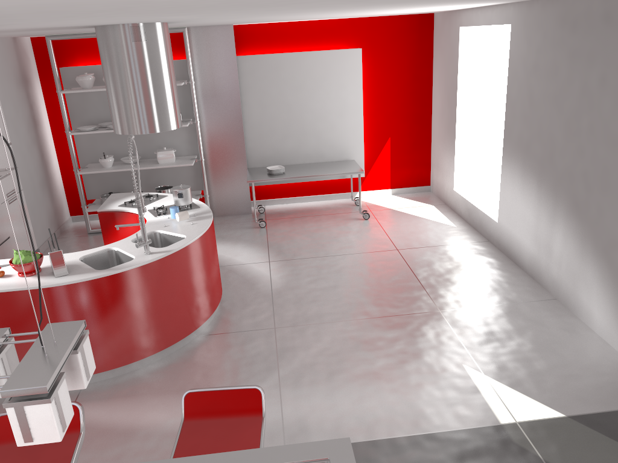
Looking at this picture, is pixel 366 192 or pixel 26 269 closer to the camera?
pixel 26 269

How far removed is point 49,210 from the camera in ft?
23.7

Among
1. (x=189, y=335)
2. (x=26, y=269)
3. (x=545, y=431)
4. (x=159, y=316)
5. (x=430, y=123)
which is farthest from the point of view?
(x=430, y=123)

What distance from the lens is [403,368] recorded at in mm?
4078

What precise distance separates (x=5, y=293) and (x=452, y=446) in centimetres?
317

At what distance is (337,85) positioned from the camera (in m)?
7.41

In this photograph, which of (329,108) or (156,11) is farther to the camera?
(329,108)

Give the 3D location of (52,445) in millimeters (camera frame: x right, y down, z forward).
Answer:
(-1167, 975, 2433)

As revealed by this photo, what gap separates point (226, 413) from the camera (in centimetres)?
255

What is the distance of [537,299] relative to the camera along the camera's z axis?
16.2 feet

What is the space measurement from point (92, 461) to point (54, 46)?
230 inches

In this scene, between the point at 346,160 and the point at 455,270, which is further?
the point at 346,160

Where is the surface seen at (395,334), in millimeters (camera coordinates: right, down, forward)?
(729, 872, 4536)

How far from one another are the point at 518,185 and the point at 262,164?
3.60 m

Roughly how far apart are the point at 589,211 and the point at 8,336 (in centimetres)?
424

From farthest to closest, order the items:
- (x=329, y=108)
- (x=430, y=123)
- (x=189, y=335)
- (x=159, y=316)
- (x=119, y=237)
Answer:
1. (x=430, y=123)
2. (x=329, y=108)
3. (x=119, y=237)
4. (x=189, y=335)
5. (x=159, y=316)

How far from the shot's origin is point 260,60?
7.20 meters

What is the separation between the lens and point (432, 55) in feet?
25.3

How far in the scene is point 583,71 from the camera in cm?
422

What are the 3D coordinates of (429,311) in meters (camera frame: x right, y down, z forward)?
(1.09, 0.73, 4.85)

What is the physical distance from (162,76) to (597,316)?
14.0ft

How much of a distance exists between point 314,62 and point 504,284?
12.9ft

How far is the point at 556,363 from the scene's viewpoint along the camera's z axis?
4023mm
